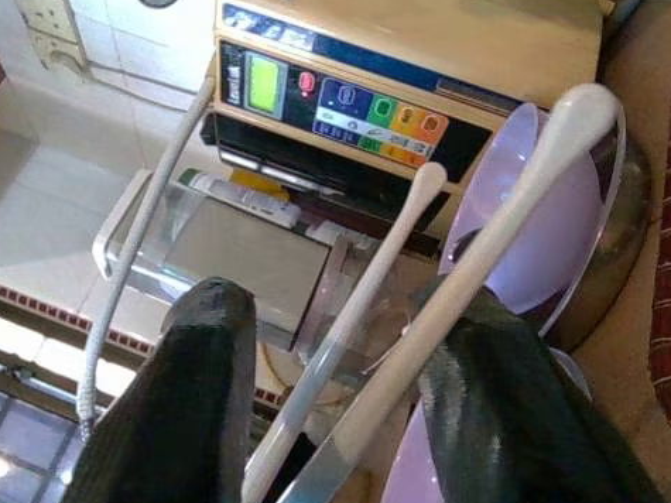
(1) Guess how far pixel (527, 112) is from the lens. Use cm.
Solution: The camera is 35.7 cm from pixel (527, 112).
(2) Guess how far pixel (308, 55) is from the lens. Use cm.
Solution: The camera is 40.8 cm from pixel (308, 55).
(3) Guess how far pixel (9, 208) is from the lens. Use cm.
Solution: The camera is 103.2 cm from pixel (9, 208).
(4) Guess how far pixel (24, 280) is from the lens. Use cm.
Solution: The camera is 103.5 cm from pixel (24, 280).
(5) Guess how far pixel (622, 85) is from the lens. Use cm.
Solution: The camera is 39.2 cm from pixel (622, 85).
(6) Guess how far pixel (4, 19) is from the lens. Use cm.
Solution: The camera is 77.3 cm from pixel (4, 19).
